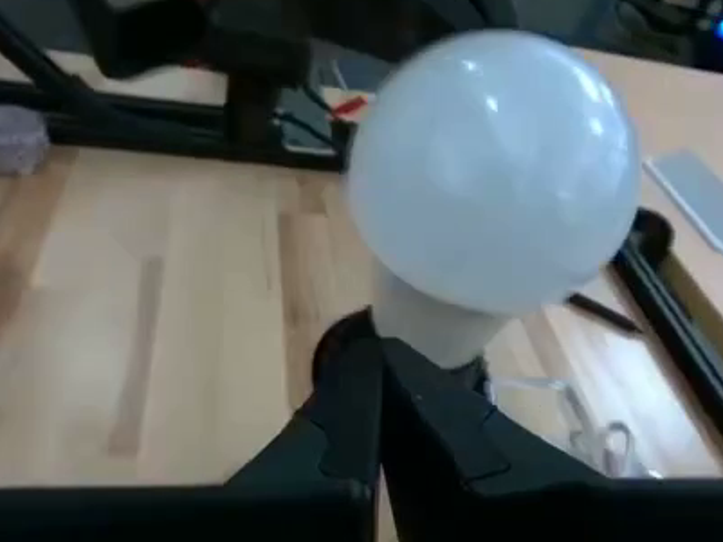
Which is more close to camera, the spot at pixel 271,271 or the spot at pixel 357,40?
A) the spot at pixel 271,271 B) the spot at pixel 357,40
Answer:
B
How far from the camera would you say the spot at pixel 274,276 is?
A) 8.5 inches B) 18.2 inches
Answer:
B
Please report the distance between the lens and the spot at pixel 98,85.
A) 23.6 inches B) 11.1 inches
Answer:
A
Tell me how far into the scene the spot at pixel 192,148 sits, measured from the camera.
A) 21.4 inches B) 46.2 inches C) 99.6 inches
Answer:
A
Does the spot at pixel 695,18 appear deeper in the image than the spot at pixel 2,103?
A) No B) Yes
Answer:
B
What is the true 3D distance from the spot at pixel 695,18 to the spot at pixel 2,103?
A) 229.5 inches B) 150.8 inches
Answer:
B
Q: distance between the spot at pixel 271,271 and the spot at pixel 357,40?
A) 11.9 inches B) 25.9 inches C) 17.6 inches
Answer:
A
